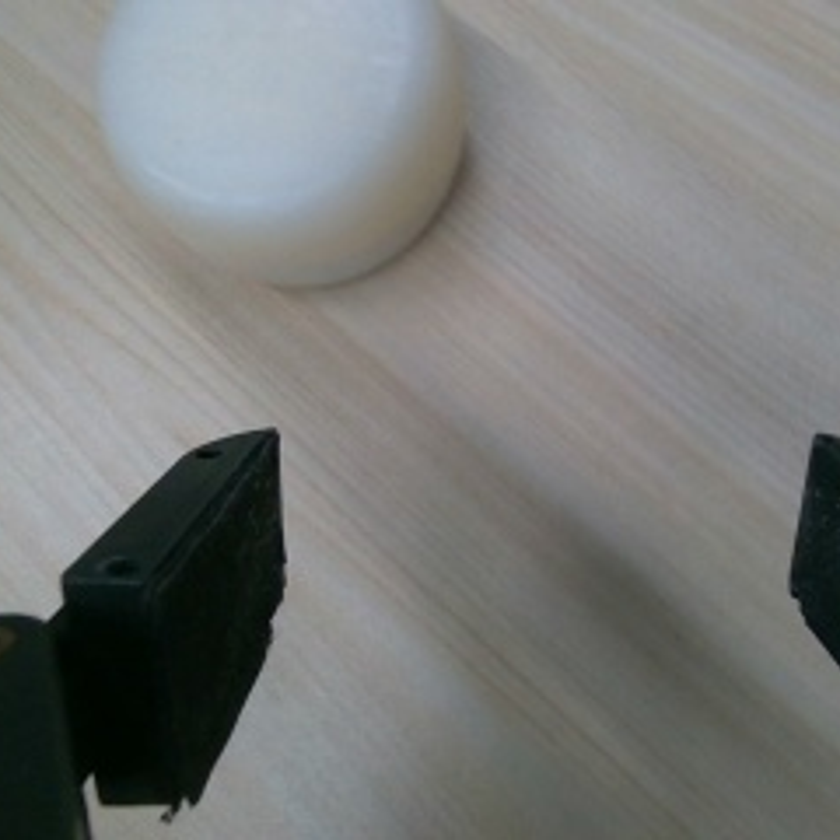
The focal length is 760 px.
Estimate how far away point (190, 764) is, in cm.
7.0
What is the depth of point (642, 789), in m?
0.135
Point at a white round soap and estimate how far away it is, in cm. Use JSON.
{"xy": [281, 103], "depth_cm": 12.6}
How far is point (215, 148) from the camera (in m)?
0.126
